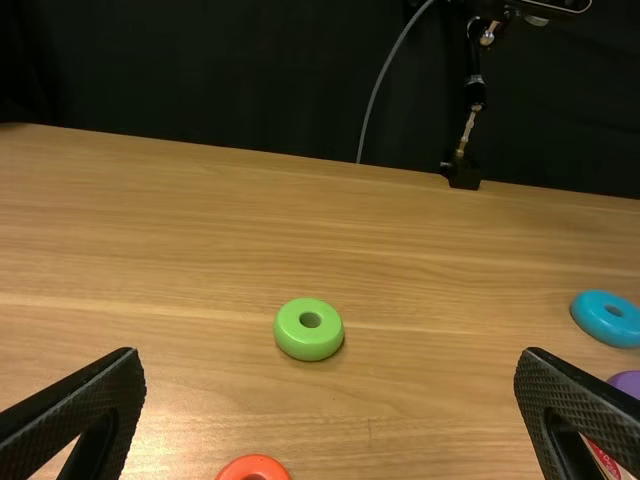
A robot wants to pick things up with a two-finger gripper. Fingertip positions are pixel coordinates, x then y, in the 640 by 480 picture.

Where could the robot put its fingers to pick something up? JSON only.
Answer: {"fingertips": [[259, 327], [355, 344]]}

